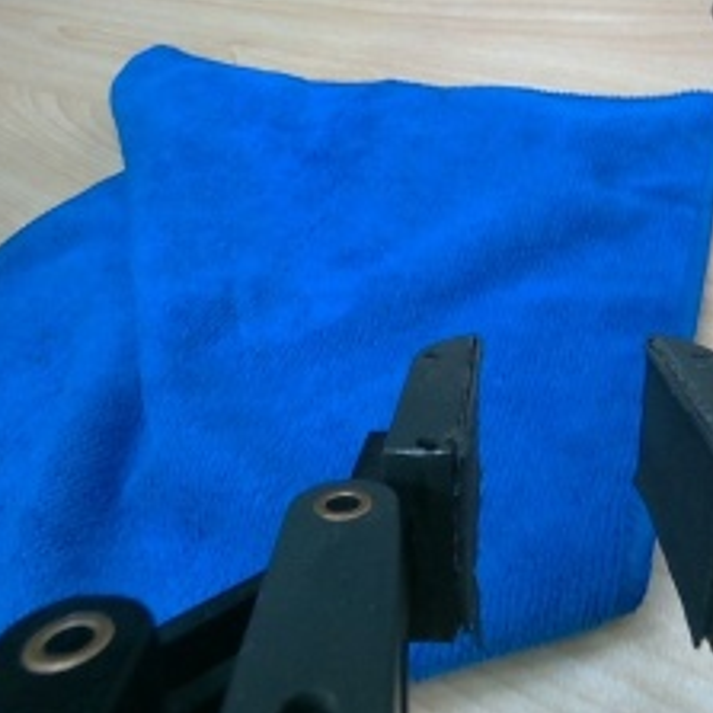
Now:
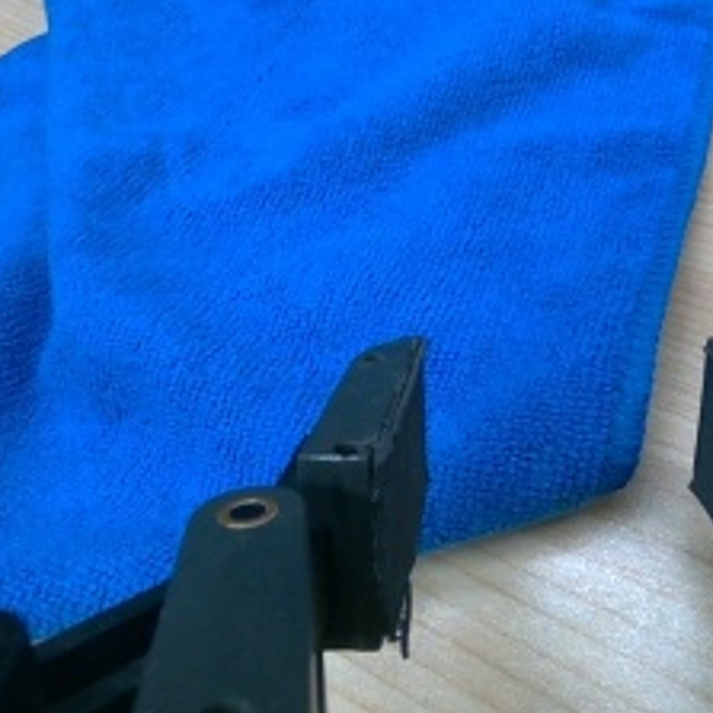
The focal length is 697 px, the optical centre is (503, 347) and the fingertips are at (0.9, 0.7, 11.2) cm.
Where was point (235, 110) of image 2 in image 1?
[292, 257]
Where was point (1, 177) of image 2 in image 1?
[84, 307]
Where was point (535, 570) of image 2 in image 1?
[561, 681]
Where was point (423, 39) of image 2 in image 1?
[456, 203]
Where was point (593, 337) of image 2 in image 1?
[609, 485]
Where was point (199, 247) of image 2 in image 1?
[268, 385]
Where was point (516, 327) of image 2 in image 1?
[542, 469]
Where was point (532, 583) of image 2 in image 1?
[558, 692]
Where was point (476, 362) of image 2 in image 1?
[510, 499]
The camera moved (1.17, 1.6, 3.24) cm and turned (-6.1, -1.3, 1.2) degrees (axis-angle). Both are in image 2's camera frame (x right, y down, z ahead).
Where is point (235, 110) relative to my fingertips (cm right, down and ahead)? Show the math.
Same point in image 1: (292, 257)
Lens distortion: small
Corrected for the turn = (292, 257) rotated by (6.1, 1.3, -1.2) degrees = (303, 185)
Parallax in y = 185 - 110 = 75 px
Pixels from centre = 185 - 347 = -162 px
Depth = (focal length * move down - pixels from centre * move ahead) / parallax = (697 * 1.6 - (-162) * 3.24) / 75 = (1115.2 - (-524.88)) / 75 = 1640.08 / 75 = 21.9 cm
Right of the camera = (x - centre x) * depth / focal length = (235 - 503) * 21.9 / 697 = -8.4 cm
Down from the camera = (y - centre y) * depth / focal length = (110 - 347) * 21.9 / 697 = -7.4 cm
From the fingertips = (right, down, depth) - fingertips = (-8.4, -7.4, 21.9) - (0.9, 0.7, 11.2) = (-9.3, -8.1, 10.7) cm
Would the fingertips close on that exact spot? no
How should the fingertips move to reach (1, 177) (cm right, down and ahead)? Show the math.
Same point in image 1: (84, 307)
Lens distortion: small
Corrected for the turn = (84, 307) rotated by (6.1, 1.3, -1.2) degrees = (99, 242)
Parallax in x = 99 - 1 = 98 px
Pixels from centre = 99 - 503 = -404 px
Depth = (focal length * move right - pixels from centre * move ahead) / parallax = (697 * 1.17 - (-404) * 3.24) / 98 = (815.49 - (-1308.96)) / 98 = 2124.45 / 98 = 21.7 cm
Right of the camera = (x - centre x) * depth / focal length = (1 - 503) * 21.7 / 697 = -15.6 cm
Down from the camera = (y - centre y) * depth / focal length = (177 - 347) * 21.7 / 697 = -5.3 cm
From the fingertips = (right, down, depth) - fingertips = (-15.6, -5.3, 21.7) - (0.9, 0.7, 11.2) = (-16.5, -6.0, 10.5) cm
Would the fingertips close on that exact spot? no
